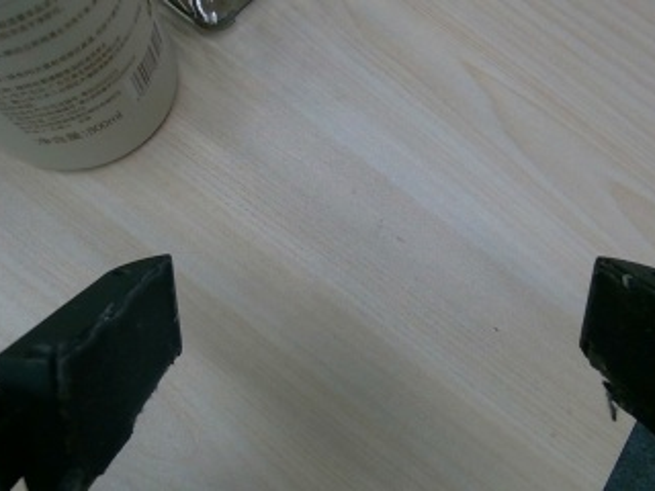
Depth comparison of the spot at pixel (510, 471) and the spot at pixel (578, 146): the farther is the spot at pixel (578, 146).
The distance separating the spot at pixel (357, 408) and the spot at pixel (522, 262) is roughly 91 mm.
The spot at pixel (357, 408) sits 166 mm from the camera.
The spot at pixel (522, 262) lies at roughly 185 mm from the camera.
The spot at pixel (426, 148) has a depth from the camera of 191 mm.
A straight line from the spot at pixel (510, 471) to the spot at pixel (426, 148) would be 134 mm long.
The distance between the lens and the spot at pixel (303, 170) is 183 mm.
